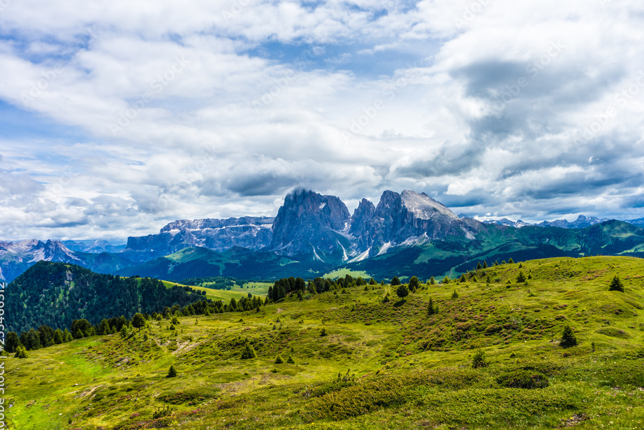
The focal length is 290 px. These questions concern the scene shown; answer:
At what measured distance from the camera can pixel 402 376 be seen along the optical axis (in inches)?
1594

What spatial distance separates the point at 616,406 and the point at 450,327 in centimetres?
5127

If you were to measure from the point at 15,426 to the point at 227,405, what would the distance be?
4200 centimetres

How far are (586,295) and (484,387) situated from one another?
2289 inches

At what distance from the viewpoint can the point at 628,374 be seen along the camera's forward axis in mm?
29192

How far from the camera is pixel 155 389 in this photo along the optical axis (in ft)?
208

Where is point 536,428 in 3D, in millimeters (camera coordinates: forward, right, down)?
(23066, 17351, 17224)

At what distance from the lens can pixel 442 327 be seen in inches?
2945

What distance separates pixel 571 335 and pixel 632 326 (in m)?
16.2

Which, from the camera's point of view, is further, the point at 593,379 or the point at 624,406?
the point at 593,379

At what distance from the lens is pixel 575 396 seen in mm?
26948

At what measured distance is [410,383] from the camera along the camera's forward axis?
37.6m

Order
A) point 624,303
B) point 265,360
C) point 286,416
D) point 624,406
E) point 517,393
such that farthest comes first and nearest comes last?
point 265,360 > point 624,303 > point 286,416 > point 517,393 > point 624,406

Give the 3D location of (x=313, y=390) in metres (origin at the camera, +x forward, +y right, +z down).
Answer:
(44.87, -1.16, 26.64)

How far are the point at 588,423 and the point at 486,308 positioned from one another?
58.8 m

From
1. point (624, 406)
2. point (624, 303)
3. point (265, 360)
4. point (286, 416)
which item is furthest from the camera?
point (265, 360)

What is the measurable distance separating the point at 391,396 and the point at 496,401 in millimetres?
11200

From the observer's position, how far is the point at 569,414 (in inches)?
958

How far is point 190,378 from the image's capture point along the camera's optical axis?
224ft

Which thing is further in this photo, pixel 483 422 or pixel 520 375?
pixel 520 375

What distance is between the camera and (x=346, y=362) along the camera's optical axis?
71.1m

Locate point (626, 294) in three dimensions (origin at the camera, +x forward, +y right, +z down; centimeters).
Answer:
(6484, 7000, 1820)

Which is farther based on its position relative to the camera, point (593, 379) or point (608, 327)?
point (608, 327)
